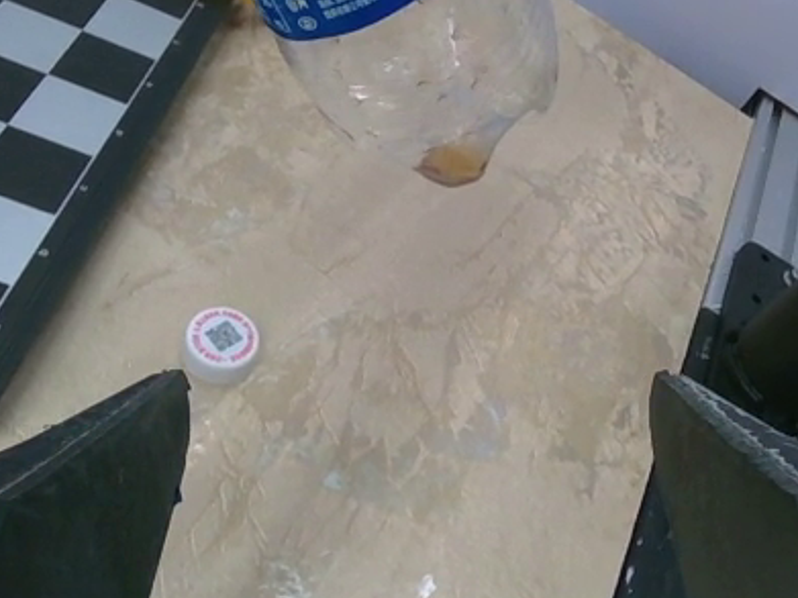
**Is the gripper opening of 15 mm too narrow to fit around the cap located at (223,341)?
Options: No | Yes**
Yes

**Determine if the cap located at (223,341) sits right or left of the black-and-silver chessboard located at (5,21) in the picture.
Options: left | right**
right

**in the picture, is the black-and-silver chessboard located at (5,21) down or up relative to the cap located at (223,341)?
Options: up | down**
up

